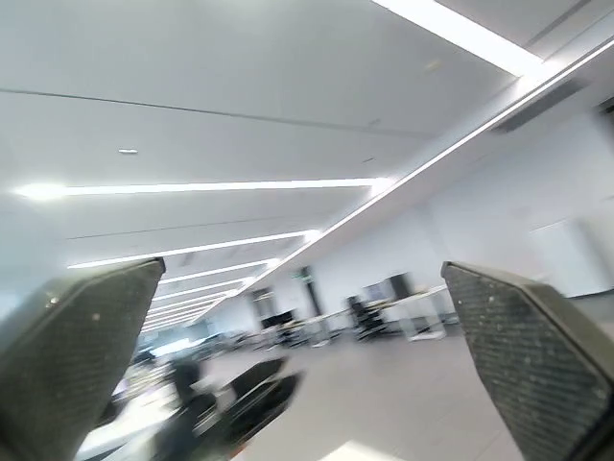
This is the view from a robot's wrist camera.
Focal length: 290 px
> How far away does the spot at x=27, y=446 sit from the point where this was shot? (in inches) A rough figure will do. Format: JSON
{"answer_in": 2}
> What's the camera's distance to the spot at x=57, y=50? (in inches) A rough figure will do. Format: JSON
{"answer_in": 56}
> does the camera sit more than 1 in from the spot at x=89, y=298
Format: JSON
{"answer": true}
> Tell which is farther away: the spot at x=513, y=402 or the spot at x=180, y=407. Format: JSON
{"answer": "spot at x=180, y=407"}
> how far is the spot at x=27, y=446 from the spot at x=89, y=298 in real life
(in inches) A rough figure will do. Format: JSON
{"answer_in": 1}
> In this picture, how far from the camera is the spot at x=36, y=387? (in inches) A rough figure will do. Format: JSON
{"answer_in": 2}
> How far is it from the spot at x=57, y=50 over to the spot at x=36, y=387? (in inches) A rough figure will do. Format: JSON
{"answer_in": 82}
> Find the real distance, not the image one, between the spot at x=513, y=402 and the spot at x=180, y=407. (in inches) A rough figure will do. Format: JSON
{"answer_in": 11}
